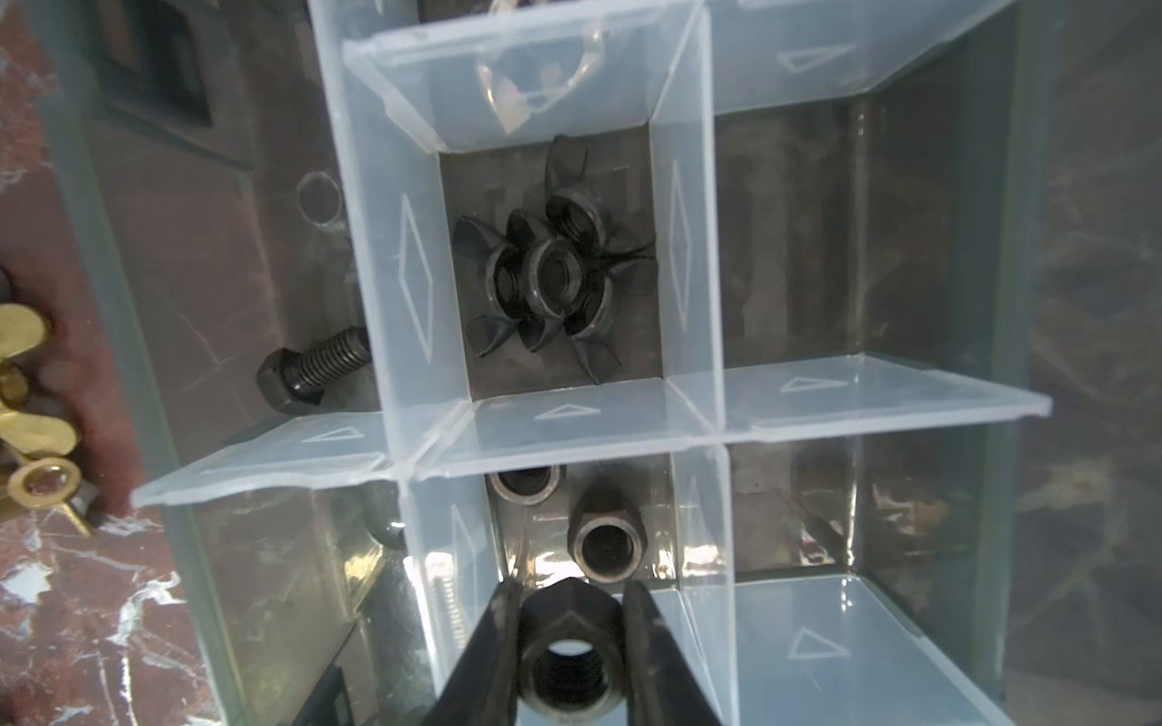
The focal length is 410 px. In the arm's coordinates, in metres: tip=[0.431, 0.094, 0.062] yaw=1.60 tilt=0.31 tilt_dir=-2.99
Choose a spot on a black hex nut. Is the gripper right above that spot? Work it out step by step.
Black hex nut: pixel (570, 660)
Going straight down, the gripper lands at: (561, 601)
Offset right in the image ~ 0.003 m
Offset up in the image ~ -0.008 m
Image right, in the arm's axes = (cos(yaw), sin(yaw)) = (cos(1.60), sin(1.60)) = (-0.029, 1.000)
Image up, in the arm's axes = (-sin(yaw), cos(yaw)) = (-1.000, -0.029)
Move = offset right * image right + offset up * image up = 0.003 * (-0.029, 1.000) + (-0.008) * (-1.000, -0.029) = (0.008, 0.003) m
New position = tip + move = (0.431, 0.094) + (0.008, 0.003) = (0.439, 0.097) m
Length of the move = sqrt(0.008**2 + 0.003**2) = 0.009 m
Lined up (within 0.02 m)? 0.009 < 0.02, so yes
